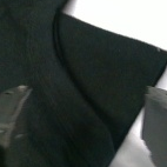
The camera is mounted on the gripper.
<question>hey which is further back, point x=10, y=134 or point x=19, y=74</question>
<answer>Point x=19, y=74</answer>
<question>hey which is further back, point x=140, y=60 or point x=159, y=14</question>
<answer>Point x=159, y=14</answer>
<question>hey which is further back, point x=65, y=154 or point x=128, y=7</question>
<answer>Point x=128, y=7</answer>
